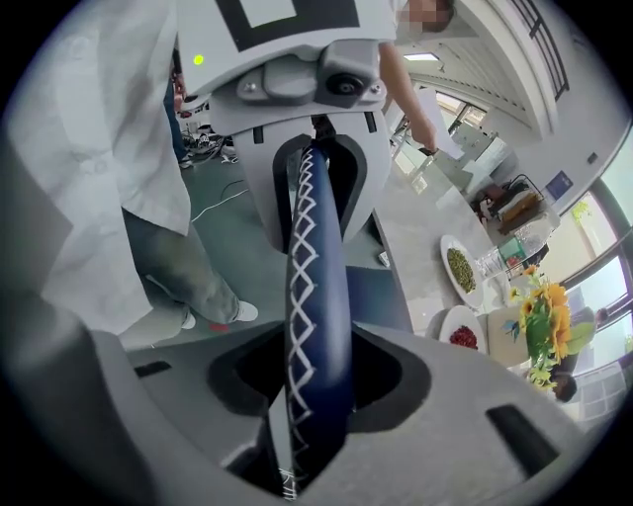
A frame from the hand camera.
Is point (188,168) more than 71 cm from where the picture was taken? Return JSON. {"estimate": true}
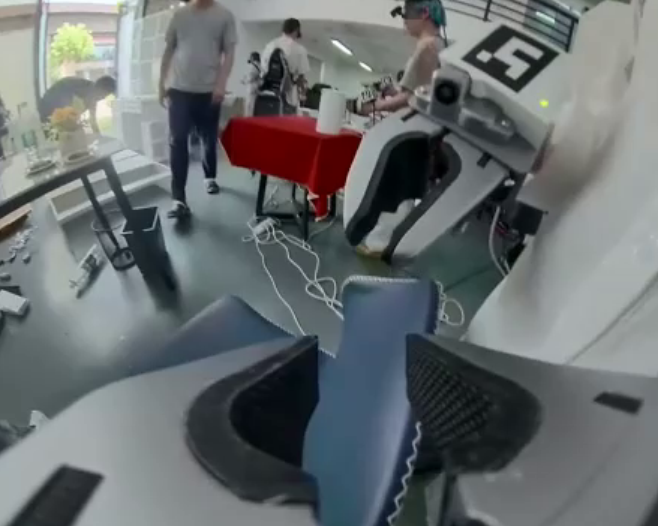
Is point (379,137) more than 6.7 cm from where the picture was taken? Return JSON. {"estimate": true}
